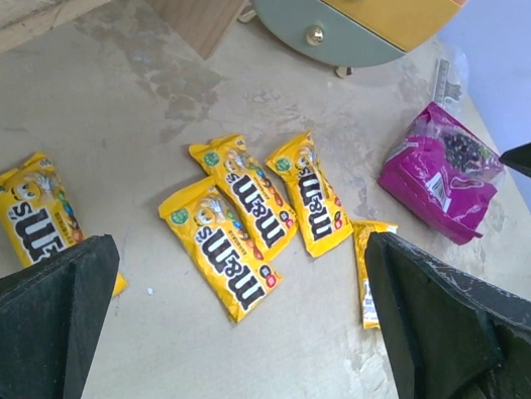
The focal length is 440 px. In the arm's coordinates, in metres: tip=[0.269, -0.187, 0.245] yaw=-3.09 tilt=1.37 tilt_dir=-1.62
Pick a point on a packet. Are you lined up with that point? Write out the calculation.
Packet: pixel (203, 221)
Spot straight below the gripper: (108, 336)
Error right in the picture: about 0.061 m
Error up in the picture: about 0.098 m
Picture right, in the arm's axes = (cos(yaw), sin(yaw)) = (cos(-3.09), sin(-3.09)) = (-0.999, -0.052)
Picture up, in the arm's axes = (-sin(yaw), cos(yaw)) = (0.052, -0.999)
Move = error right * picture right + error up * picture up = 0.061 * (-0.999, -0.052) + 0.098 * (0.052, -0.999) = (-0.056, -0.101) m
Target = tip + move = (0.269, -0.187) + (-0.056, -0.101) = (0.213, -0.288) m
Distance to move = sqrt((-0.056)^2 + (-0.101)^2) = 0.115 m
Lined up (within 0.02 m)? 0.115 >= 0.02, so no
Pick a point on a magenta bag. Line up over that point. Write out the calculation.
Magenta bag: pixel (441, 176)
Spot straight below the gripper: (108, 336)
Error right in the picture: about 0.327 m
Error up in the picture: about 0.190 m
Picture right, in the arm's axes = (cos(yaw), sin(yaw)) = (cos(-3.09), sin(-3.09)) = (-0.999, -0.052)
Picture up, in the arm's axes = (-sin(yaw), cos(yaw)) = (0.052, -0.999)
Move = error right * picture right + error up * picture up = 0.327 * (-0.999, -0.052) + 0.190 * (0.052, -0.999) = (-0.317, -0.207) m
Target = tip + move = (0.269, -0.187) + (-0.317, -0.207) = (-0.048, -0.394) m
Distance to move = sqrt((-0.317)^2 + (-0.207)^2) = 0.379 m
Already lined up (within 0.02 m)? 0.379 >= 0.02, so no
